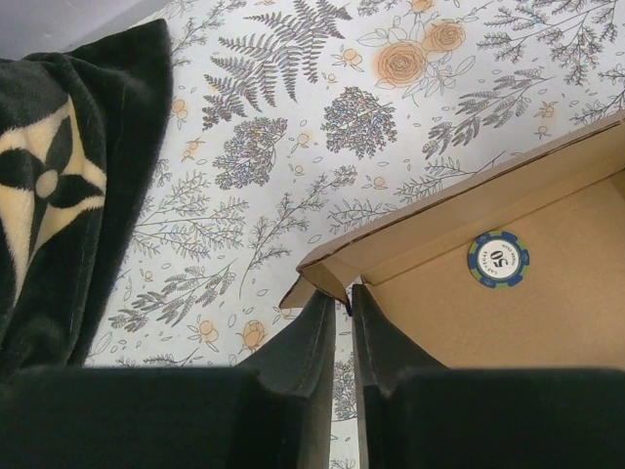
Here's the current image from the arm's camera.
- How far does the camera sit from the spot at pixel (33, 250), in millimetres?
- About 326 millimetres
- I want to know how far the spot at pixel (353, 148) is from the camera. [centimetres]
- About 32.4 centimetres
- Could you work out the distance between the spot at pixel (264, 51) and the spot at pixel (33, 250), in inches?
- About 9.4 inches
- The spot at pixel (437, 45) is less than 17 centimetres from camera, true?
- No
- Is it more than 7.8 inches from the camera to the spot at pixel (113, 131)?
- Yes
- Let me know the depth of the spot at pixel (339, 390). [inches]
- About 11.3 inches
